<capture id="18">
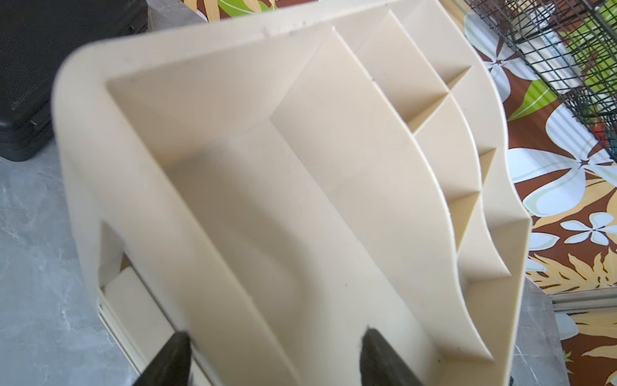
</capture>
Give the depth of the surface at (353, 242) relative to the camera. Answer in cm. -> around 19.5 cm
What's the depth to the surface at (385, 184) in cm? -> around 16.9 cm
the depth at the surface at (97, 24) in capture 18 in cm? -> around 28.4 cm
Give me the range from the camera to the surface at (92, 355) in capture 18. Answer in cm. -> around 23.8 cm
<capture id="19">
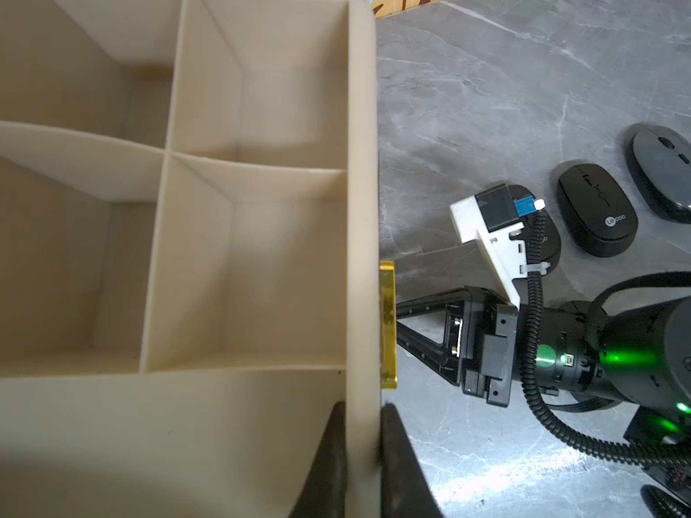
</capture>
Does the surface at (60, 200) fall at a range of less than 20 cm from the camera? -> yes
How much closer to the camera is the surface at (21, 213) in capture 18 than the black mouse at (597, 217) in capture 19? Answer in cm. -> 5.3 cm
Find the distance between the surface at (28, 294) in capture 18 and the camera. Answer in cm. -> around 22.6 cm
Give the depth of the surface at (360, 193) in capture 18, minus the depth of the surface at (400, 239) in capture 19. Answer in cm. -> -15.9 cm
